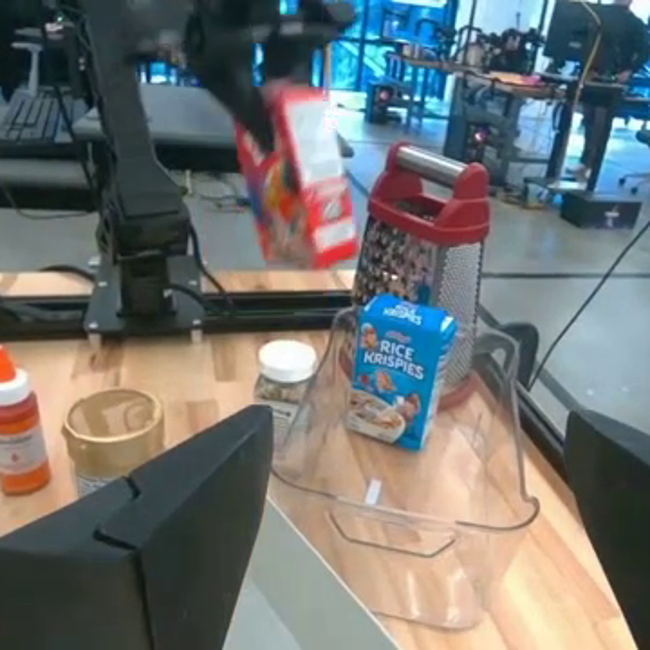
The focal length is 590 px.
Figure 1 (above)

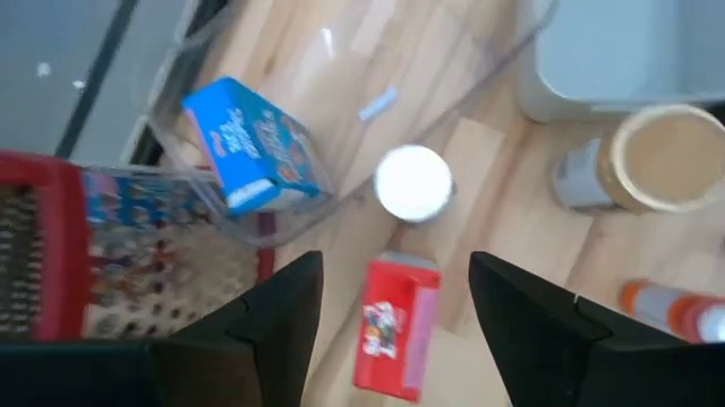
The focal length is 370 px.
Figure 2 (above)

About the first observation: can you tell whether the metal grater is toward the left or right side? Right
